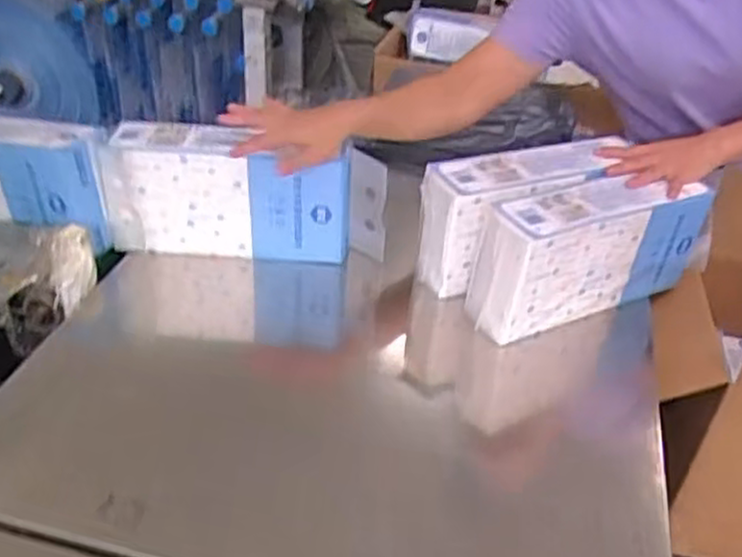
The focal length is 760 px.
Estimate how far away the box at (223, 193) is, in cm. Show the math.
Opposite edges: (101, 180), (348, 196)
Actual span ≈ 31.7 cm
Apparent span = sqrt((348 - 101)^2 + (196 - 180)^2) = 248 px
Distance from the camera = focal length * actual span / apparent span = 760 * 31.7 / 248 = 97.1 cm
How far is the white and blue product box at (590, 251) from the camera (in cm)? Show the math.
Opposite edges: (467, 288), (711, 204)
Actual span ≈ 34.2 cm
Apparent span = sqrt((711 - 467)^2 + (288 - 204)^2) = 258 px
Distance from the camera = focal length * actual span / apparent span = 760 * 34.2 / 258 = 100.7 cm
